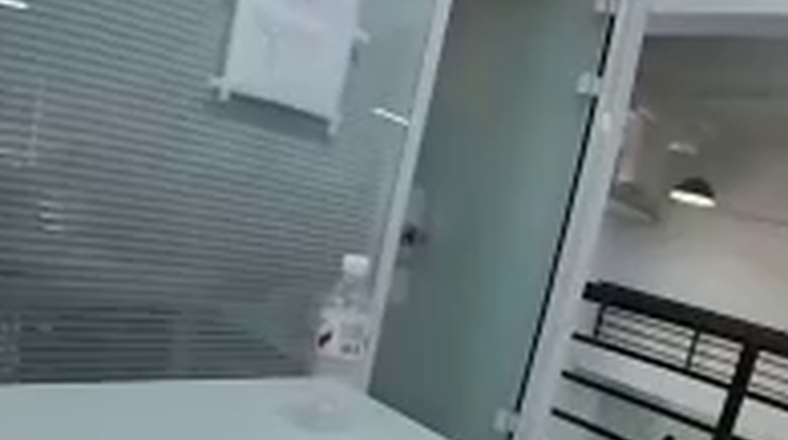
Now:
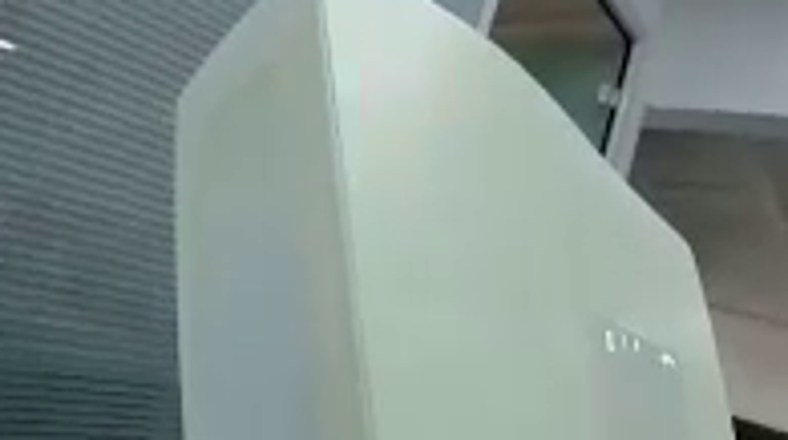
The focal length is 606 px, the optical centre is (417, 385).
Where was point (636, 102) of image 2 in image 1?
[636, 8]
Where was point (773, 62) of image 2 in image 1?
out of view
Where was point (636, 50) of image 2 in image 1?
out of view
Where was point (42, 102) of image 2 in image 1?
[41, 65]
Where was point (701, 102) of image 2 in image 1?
[707, 5]
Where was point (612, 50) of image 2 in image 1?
out of view
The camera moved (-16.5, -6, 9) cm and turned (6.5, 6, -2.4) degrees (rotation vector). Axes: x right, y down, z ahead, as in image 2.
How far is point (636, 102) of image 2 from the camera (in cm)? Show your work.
Same point in image 1: (636, 8)
Lens distortion: too large to triangulate
Estimated depth ~ 228.4 cm
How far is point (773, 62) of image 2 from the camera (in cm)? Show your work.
Same point in image 1: out of view, so can't triangulate
Estimated depth ~ 204.8 cm
